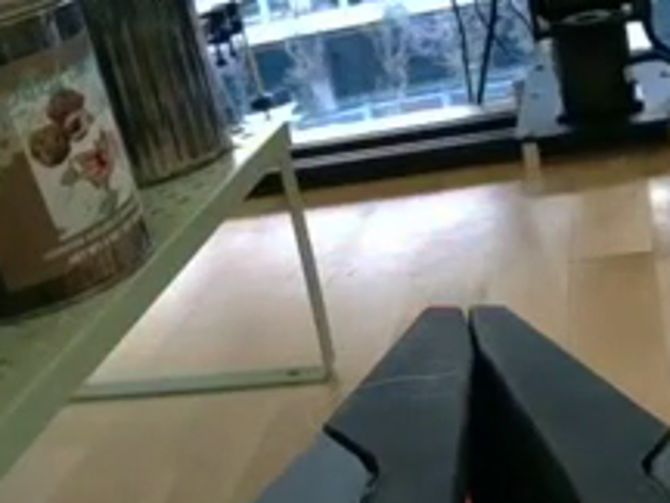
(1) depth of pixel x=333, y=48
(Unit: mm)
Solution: 3362 millimetres
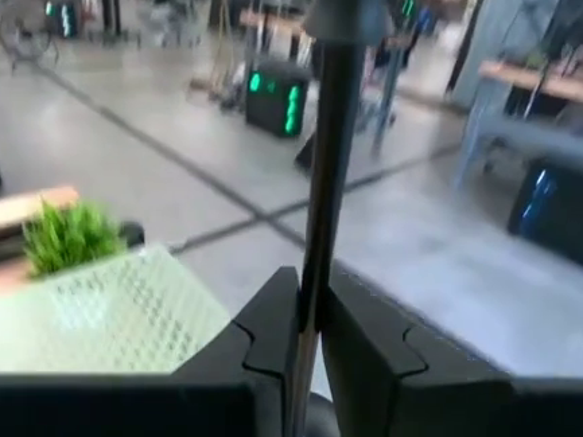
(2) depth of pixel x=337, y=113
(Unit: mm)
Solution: 73 millimetres
